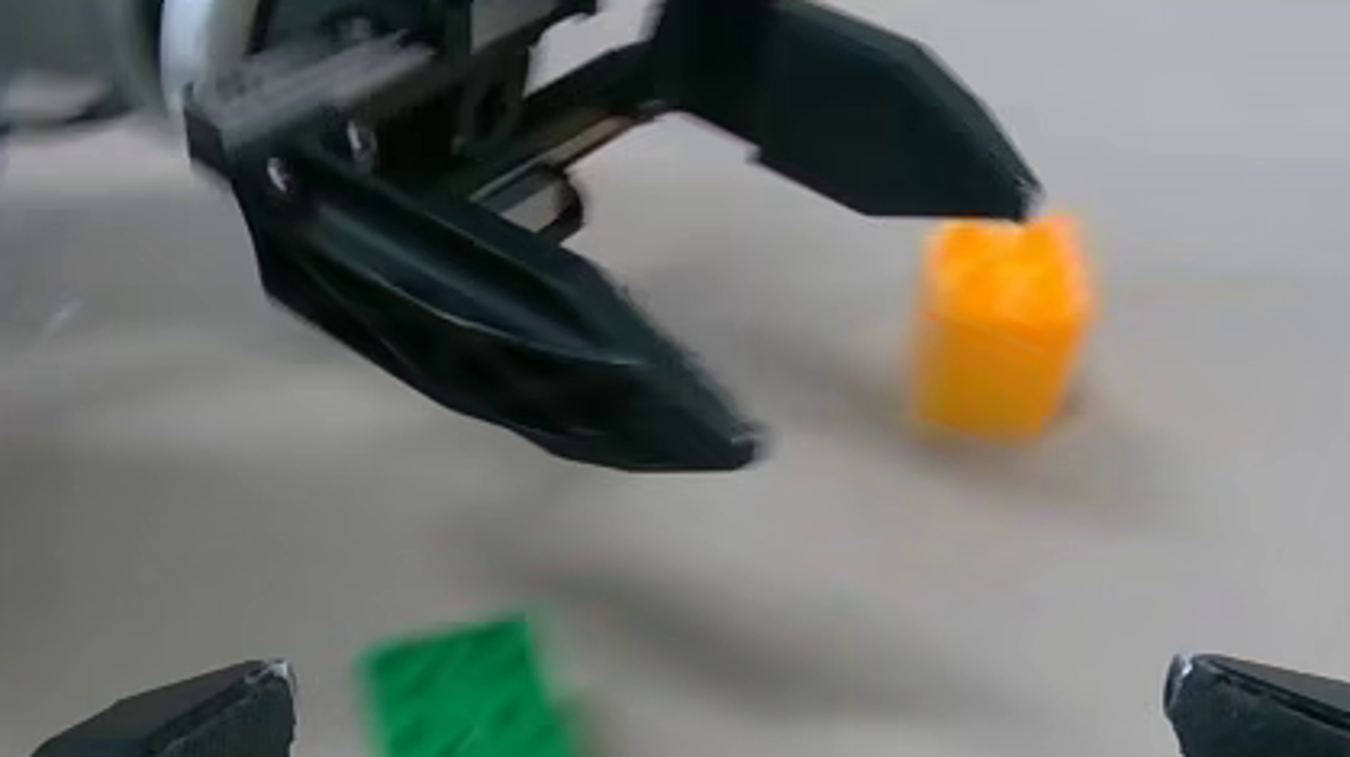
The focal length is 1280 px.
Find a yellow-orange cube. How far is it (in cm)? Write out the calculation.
Position in the image: (1003, 314)
Edge pixels: (920, 319), (1087, 331)
Span in the image = √((1087 − 920)² + (331 − 319)²) = 167 px
Actual span ≈ 3.4 cm
Depth = focal length × actual span ÷ span in the image = 1280 × 3.4 ÷ 167 = 26.1 cm
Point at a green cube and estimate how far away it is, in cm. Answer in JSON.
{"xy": [468, 716], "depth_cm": 19.0}
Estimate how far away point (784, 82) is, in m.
0.235
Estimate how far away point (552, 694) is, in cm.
19.4
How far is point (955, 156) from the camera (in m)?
0.225
